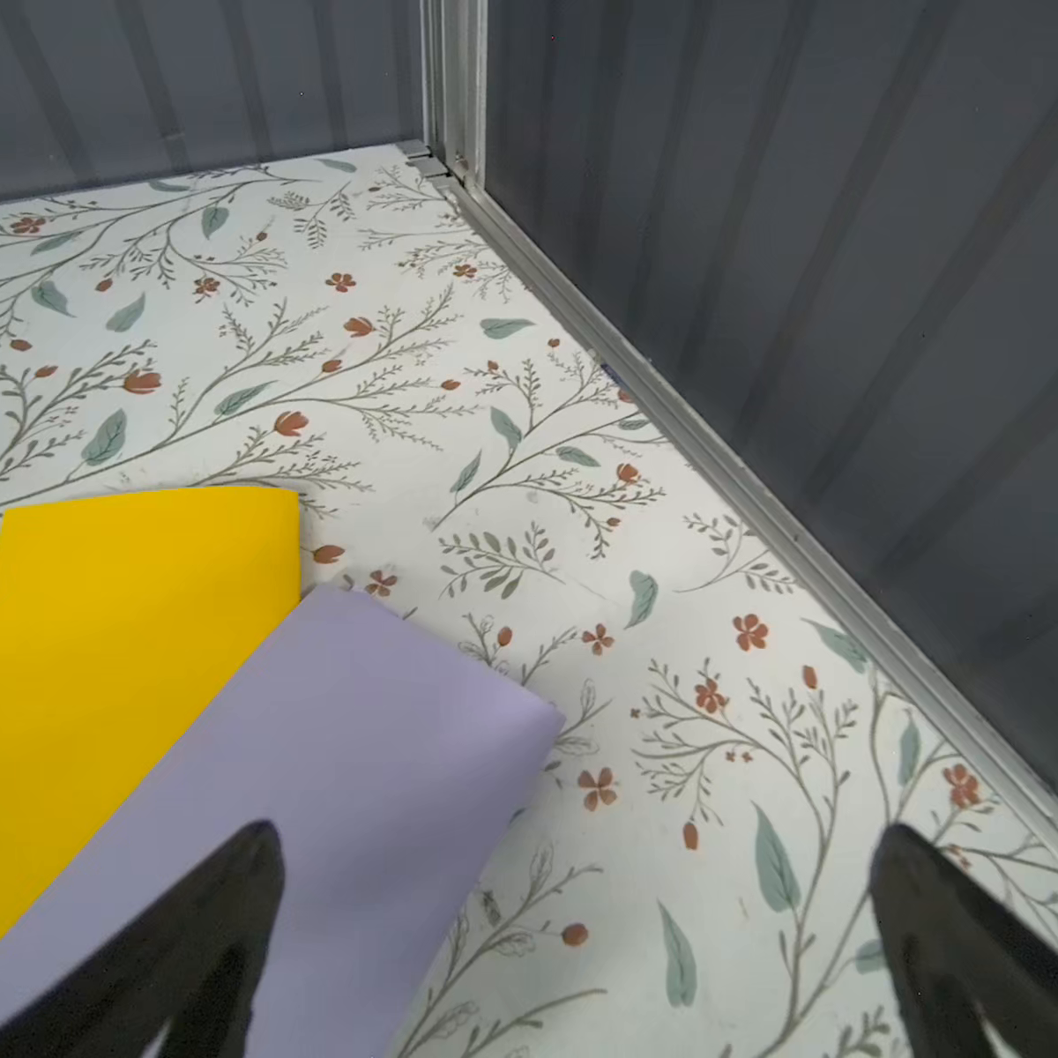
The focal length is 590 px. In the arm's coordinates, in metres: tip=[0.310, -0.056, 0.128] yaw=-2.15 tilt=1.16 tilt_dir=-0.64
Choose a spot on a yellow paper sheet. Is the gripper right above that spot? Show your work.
Yellow paper sheet: pixel (111, 642)
Where the gripper would land: (528, 948)
Gap right in the image ~ -0.155 m
Gap up in the image ~ 0.079 m
Image right, in the arm's axes = (cos(yaw), sin(yaw)) = (cos(-2.15), sin(-2.15)) = (-0.547, -0.837)
Image up, in the arm's axes = (-sin(yaw), cos(yaw)) = (0.837, -0.547)
Move = gap right * image right + gap up * image up = -0.155 * (-0.547, -0.837) + 0.079 * (0.837, -0.547) = (0.151, 0.087) m
New position = tip + move = (0.310, -0.056) + (0.151, 0.087) = (0.461, 0.031) m
Distance to move = sqrt(0.151**2 + 0.087**2) = 0.174 m
Lined up (within 0.02 m)? 0.174 >= 0.02, so no
